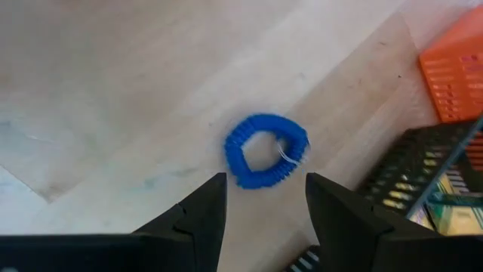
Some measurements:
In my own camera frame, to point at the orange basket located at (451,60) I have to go up.
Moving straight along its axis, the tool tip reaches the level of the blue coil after 42 mm.
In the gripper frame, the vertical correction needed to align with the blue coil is 14 mm up.
